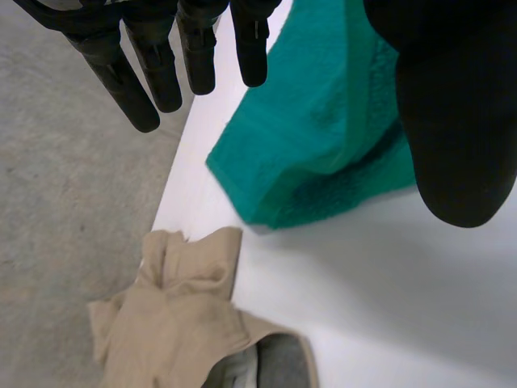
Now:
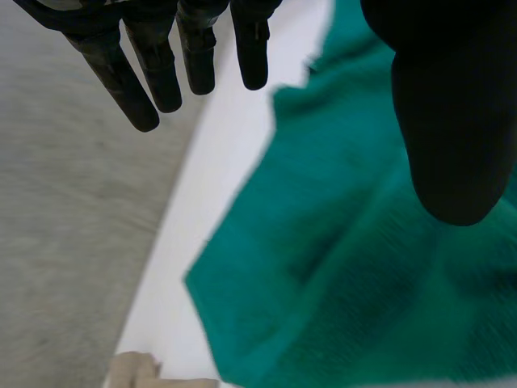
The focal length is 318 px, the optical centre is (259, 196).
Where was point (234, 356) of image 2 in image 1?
[255, 202]
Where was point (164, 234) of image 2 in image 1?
[185, 137]
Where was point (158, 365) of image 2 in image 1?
[186, 240]
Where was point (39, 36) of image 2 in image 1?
out of view
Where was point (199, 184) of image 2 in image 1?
[218, 82]
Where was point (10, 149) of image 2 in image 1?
[31, 46]
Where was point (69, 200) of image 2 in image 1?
[92, 101]
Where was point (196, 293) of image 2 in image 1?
[218, 167]
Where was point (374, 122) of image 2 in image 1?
out of view
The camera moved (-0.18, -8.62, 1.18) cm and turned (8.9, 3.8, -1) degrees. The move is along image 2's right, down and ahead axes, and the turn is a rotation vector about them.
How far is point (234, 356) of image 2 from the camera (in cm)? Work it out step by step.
Match in image 1: (255, 202)
Lens distortion: small
With the camera's turn undone = (255, 202) rotated by (-8.9, -3.8, 1) degrees = (233, 252)
Parallax in y = 252 - 356 = -104 px
Pixels from centre = 252 - 196 = 56 px
Depth = (focal length × move down - pixels from centre × move ahead) / parallax = (318 × (-8.62) - 56 × 1.18) / (-104) = (-2741.16 - 66.08) / (-104) = -2807.24 / (-104) = 27.0 cm
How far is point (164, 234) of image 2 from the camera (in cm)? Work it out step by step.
Match in image 1: (185, 137)
Lens distortion: small
With the camera's turn undone = (185, 137) rotated by (-8.9, -3.8, 1) degrees = (164, 185)
Parallax in y = 185 - 234 = -49 px
Pixels from centre = 185 - 196 = -11 px
Depth = (focal length × move down - pixels from centre × move ahead) / parallax = (318 × (-8.62) - (-11) × 1.18) / (-49) = (-2741.16 - (-12.98)) / (-49) = -2728.18 / (-49) = 55.7 cm
